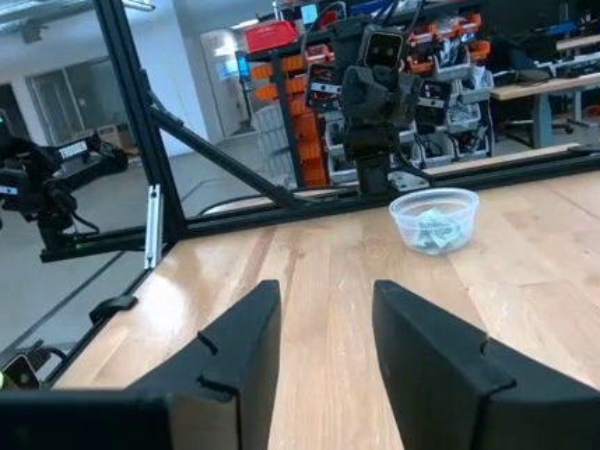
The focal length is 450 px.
* **pixel 31,330 depth from viewpoint:** 241.9 cm
* **pixel 571,277 or pixel 112,276 farther away:** pixel 112,276
* **distance pixel 112,276 to pixel 571,277:** 304.8 cm
* **pixel 420,385 range from camera:** 7.9 cm
* **real distance pixel 31,330 to pixel 420,385:** 283.3 cm
